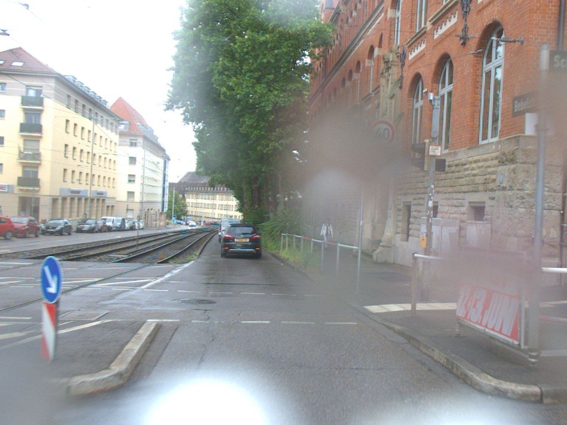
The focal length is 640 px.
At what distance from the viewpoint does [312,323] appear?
9653mm

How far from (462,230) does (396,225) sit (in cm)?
692

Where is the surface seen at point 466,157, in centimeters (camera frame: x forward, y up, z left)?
(1716, 140, -490)

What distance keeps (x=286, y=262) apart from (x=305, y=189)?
134 ft

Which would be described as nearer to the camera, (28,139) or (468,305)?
(468,305)

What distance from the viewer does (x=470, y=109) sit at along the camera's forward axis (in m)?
17.2

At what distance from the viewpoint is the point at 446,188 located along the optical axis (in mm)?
18580

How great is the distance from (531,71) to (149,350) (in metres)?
10.5

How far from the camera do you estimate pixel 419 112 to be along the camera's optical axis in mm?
23165

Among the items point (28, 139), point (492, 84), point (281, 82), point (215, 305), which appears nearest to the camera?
point (215, 305)

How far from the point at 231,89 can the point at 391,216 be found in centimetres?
1627

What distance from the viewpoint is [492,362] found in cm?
656

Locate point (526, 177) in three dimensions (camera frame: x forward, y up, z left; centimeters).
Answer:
(1374, 72, -521)

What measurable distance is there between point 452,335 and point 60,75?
68194mm

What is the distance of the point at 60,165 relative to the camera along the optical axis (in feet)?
242

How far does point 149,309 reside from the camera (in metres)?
10.9

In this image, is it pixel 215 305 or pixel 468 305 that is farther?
pixel 215 305

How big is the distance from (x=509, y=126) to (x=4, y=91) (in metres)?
65.8

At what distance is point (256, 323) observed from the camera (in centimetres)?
949

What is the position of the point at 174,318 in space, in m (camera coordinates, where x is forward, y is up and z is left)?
(9.80, -1.54, 1.65)

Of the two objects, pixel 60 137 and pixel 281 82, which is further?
pixel 60 137

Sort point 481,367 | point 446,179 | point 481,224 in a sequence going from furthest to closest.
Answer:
point 446,179, point 481,224, point 481,367

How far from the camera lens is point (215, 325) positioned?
9323mm
